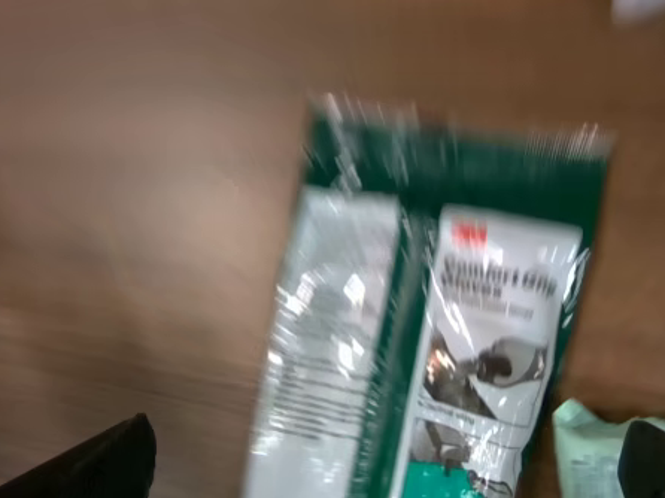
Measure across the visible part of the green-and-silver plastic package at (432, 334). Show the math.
Actual size ≈ 13.9 cm
Edge pixels: (278, 307), (560, 357)
Size in pixels = √((560 - 278)² + (357 - 307)²) = 286 px
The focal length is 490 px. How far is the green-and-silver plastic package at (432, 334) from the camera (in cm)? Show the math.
Distance from the camera = focal length × actual size / size in pixels = 490 × 13.9 / 286 = 23.8 cm
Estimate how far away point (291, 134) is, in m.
0.26
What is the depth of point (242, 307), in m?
0.26
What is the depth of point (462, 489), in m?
0.21
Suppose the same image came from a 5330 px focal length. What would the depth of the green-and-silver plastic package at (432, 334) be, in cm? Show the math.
Distance from the camera = focal length × actual size / size in pixels = 5330 × 13.9 / 286 = 259.0 cm
